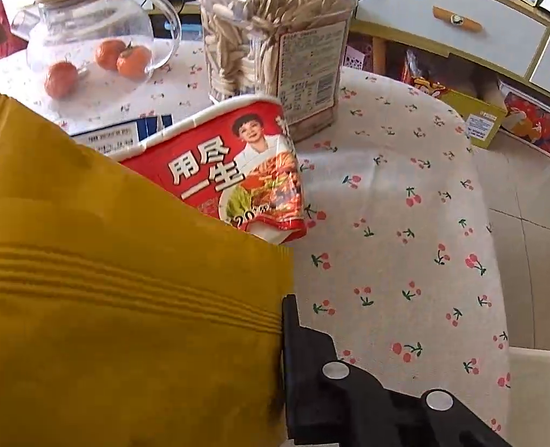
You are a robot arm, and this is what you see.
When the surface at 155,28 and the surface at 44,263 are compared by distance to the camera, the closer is the surface at 44,263.
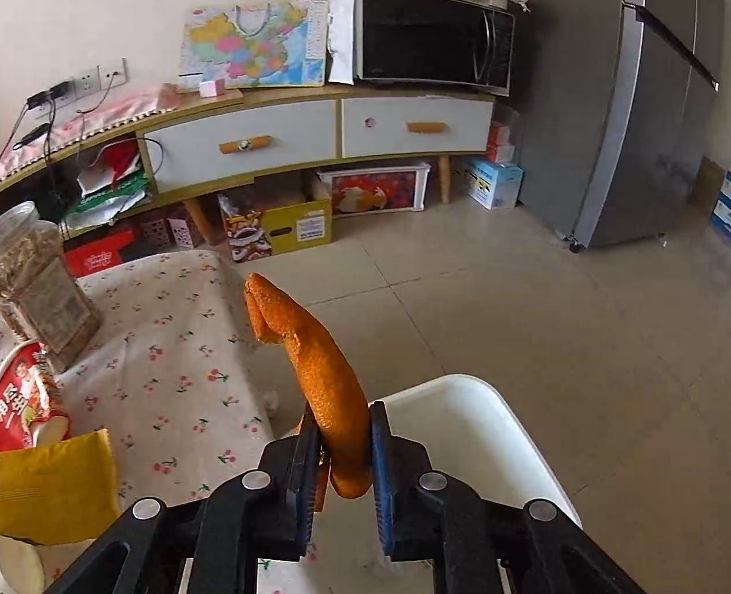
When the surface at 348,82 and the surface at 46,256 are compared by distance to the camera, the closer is the surface at 46,256.
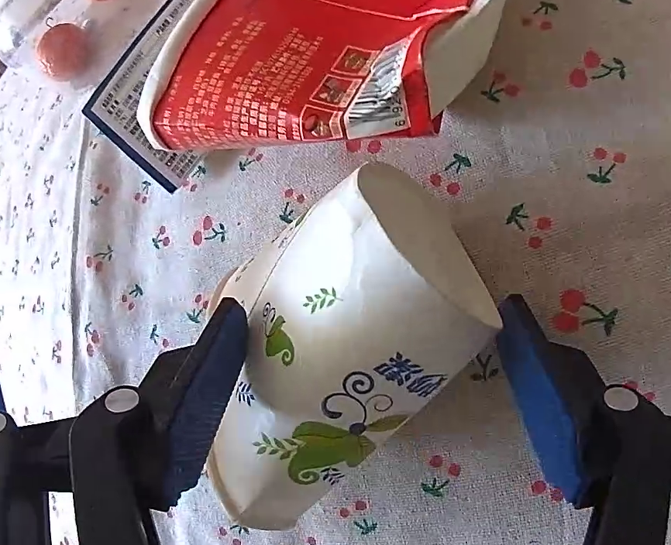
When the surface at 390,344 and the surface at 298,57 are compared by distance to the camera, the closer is the surface at 390,344.
